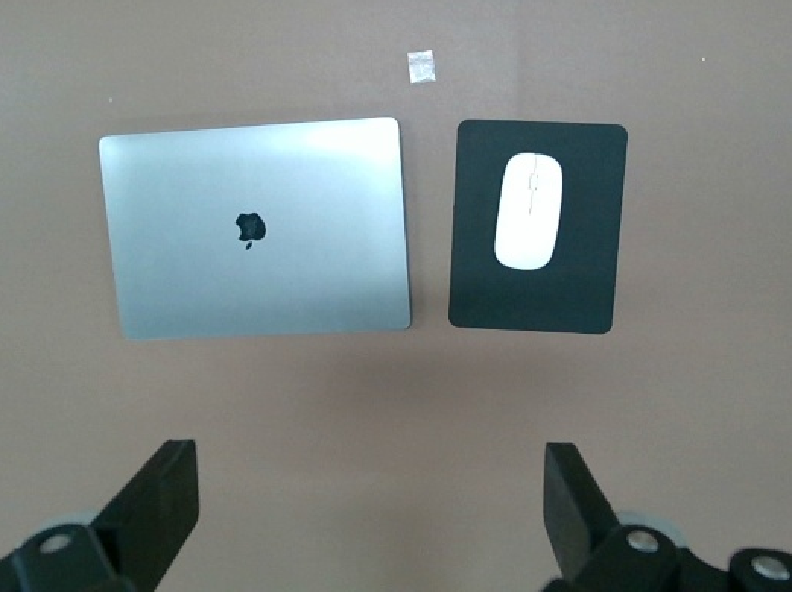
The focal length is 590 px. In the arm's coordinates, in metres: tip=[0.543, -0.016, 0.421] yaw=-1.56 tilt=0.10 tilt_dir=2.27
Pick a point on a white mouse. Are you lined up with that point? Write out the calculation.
White mouse: at (528, 223)
Going straight down, the gripper lands at: (432, 231)
Error right in the image ≈ 0.093 m
Error up in the image ≈ 0.006 m
Image right, in the arm's axes = (cos(yaw), sin(yaw)) = (cos(-1.56), sin(-1.56)) = (0.011, -1.000)
Image up, in the arm's axes = (-sin(yaw), cos(yaw)) = (1.000, 0.011)
Move = error right · image right + error up · image up = 0.093 · (0.011, -1.000) + 0.006 · (1.000, 0.011) = (0.007, -0.093) m
Goal = tip + move = (0.543, -0.016) + (0.007, -0.093) = (0.550, -0.109) m
Length of the move = √(0.007² + (-0.093)²) = 0.093 m
Lined up (within 0.02 m)? 0.093 ≥ 0.02, so no
